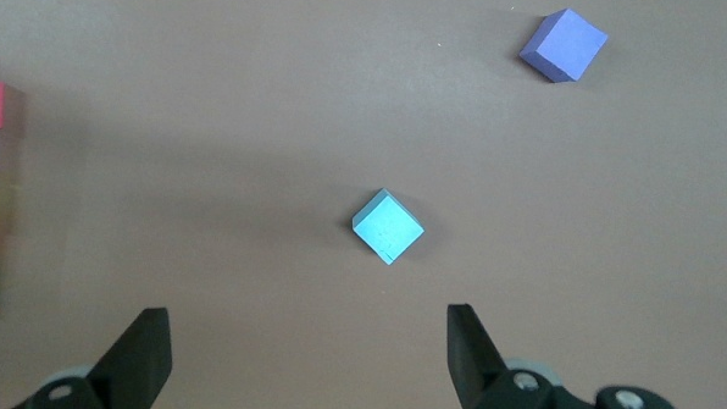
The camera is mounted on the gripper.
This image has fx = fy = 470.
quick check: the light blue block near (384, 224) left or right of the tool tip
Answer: Right.
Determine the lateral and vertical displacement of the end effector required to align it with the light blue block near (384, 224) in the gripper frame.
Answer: Right 67 millimetres / down 85 millimetres.
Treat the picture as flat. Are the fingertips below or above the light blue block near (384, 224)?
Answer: Below.
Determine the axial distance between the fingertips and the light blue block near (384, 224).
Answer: 386 millimetres.
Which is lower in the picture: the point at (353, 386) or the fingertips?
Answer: The point at (353, 386).
